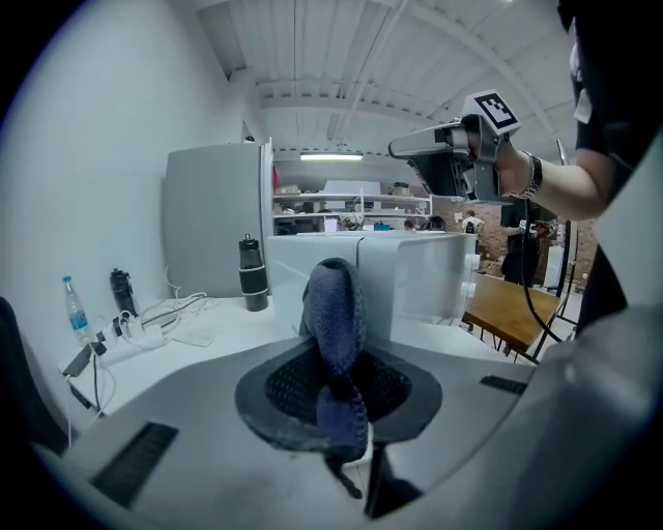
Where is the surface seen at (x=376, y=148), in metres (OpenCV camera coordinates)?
(0.993, -2.456, 3.003)

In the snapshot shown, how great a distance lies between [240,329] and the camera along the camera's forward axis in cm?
41.2

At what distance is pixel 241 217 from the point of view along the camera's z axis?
0.66 m

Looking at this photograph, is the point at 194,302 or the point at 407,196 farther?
the point at 407,196

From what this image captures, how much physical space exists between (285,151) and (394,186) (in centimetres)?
266.0

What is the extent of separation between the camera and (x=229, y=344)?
34.6 centimetres

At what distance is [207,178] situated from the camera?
22.57 inches

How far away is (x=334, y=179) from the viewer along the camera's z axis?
366.7 centimetres

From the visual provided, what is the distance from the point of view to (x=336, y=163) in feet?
11.40

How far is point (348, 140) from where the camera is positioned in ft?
8.91

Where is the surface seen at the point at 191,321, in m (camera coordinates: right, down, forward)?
(-0.491, 0.220, 0.416)

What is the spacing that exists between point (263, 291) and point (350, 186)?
3979 millimetres

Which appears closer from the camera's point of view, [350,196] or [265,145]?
[265,145]

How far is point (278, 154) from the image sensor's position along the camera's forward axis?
2.96 meters

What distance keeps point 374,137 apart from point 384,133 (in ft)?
0.77

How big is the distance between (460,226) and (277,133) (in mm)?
5411

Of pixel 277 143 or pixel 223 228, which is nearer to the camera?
pixel 223 228
